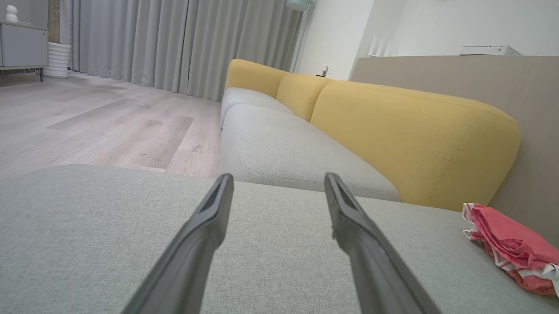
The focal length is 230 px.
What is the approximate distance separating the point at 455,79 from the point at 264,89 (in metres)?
2.055

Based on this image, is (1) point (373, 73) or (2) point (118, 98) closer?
(1) point (373, 73)

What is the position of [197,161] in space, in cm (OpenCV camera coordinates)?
(-48.5, 2.7, 134.2)

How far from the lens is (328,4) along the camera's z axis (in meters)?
2.537

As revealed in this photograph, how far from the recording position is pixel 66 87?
2101 millimetres

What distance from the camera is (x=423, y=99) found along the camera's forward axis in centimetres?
84.2

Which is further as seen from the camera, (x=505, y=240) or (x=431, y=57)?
(x=431, y=57)

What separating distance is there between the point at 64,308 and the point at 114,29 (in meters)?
3.813

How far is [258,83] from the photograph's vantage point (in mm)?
2738

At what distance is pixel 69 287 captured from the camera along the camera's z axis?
0.175 metres

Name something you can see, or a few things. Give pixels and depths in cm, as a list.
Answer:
- garment (517, 247): 33.0 cm

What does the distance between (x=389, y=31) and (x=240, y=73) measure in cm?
159.3

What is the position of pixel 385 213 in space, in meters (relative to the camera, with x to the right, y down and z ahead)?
(0.212, 0.112, 0.452)

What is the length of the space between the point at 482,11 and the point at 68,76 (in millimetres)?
3708

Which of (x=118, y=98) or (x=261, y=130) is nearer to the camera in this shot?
(x=261, y=130)

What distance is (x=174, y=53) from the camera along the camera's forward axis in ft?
10.386

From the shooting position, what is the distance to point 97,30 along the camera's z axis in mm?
2858

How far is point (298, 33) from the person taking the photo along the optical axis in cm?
345.4
